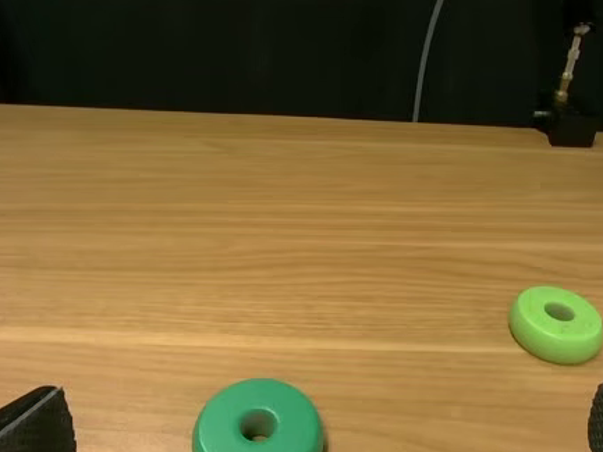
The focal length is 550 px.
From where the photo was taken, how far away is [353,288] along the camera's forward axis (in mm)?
356

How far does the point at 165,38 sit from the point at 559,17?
0.48 metres

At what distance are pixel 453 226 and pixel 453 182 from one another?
74mm

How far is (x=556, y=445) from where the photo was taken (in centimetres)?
25.8

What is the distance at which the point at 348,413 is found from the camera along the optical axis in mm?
272

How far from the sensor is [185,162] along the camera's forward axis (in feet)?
1.65

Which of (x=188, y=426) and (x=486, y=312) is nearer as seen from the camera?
(x=188, y=426)

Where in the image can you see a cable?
(435, 10)

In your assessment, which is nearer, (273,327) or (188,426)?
(188,426)

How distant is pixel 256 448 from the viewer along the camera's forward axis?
0.760 ft

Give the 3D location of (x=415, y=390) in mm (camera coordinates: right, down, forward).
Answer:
(60, 87, 285)

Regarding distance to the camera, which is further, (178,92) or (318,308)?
(178,92)

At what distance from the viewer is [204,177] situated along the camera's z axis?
48.1 centimetres

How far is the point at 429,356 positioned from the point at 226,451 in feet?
0.43

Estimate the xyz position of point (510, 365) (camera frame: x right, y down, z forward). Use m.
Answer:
(0.117, 0.078, 0.301)

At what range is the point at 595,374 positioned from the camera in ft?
0.97

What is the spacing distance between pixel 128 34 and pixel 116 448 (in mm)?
551

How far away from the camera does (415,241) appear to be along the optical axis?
40.5 cm
